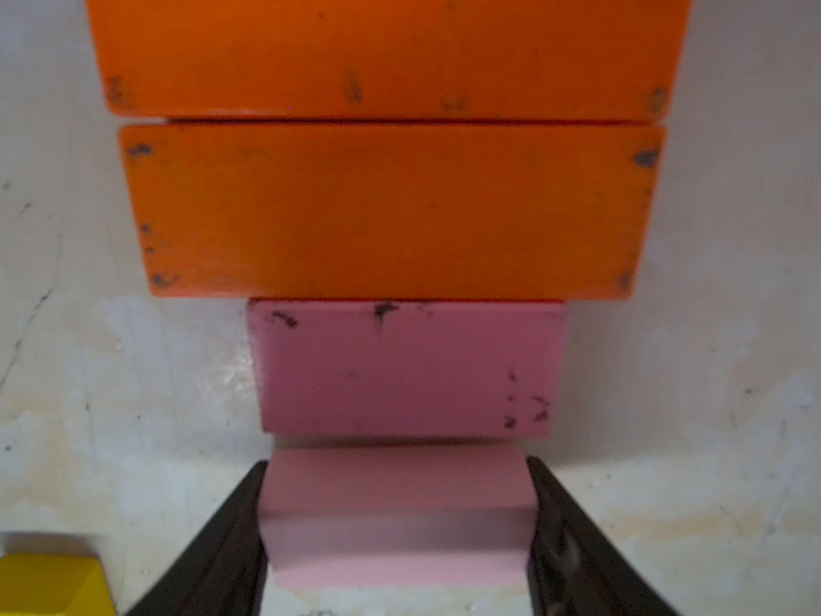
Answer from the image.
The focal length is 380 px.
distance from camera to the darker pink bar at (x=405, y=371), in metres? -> about 0.077 m
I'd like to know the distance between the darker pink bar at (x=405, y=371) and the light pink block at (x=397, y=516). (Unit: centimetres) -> about 3.0 cm
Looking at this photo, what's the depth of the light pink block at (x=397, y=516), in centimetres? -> about 8.1 cm
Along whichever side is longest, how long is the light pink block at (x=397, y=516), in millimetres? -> about 59 mm
